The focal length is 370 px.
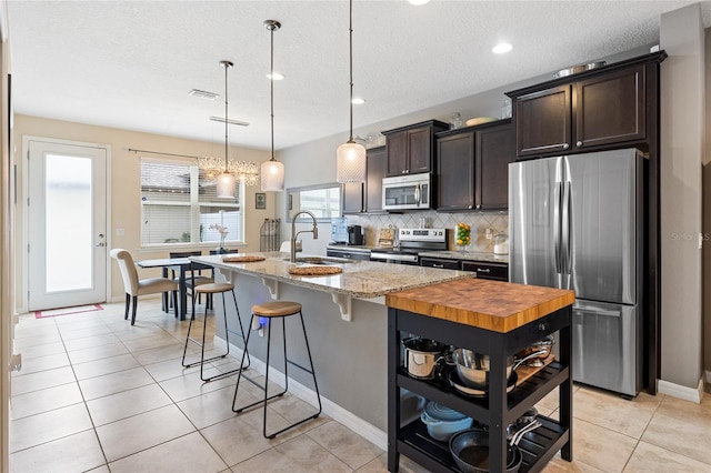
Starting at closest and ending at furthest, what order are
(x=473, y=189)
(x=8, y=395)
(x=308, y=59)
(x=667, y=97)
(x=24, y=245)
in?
(x=8, y=395) < (x=667, y=97) < (x=308, y=59) < (x=473, y=189) < (x=24, y=245)

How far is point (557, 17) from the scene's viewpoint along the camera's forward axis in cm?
276

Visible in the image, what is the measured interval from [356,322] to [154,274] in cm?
528

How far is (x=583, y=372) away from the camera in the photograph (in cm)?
289

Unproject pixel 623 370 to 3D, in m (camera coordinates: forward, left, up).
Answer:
(2.69, -1.95, -0.97)

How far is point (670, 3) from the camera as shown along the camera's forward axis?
8.51 ft

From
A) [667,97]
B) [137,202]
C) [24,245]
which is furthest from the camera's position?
[137,202]

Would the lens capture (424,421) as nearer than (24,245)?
Yes

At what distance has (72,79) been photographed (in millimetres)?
3936

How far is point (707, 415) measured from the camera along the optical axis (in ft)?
8.05

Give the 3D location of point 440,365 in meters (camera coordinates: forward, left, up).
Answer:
(1.81, -0.41, -0.63)

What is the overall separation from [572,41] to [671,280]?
2.07 metres

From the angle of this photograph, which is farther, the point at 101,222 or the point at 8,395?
the point at 101,222

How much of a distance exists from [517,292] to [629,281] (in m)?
1.32

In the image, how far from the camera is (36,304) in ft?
17.3

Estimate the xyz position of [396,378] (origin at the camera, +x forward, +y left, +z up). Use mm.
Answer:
(1843, -202, -704)

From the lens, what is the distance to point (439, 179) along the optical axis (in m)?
4.58

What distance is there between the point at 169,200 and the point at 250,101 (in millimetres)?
2952

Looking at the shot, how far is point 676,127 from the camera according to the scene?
8.89 feet

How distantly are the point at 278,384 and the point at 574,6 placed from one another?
139 inches

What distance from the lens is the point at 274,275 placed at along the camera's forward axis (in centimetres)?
241

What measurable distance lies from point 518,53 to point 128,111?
15.9ft

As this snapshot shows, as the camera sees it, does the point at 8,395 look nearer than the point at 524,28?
Yes
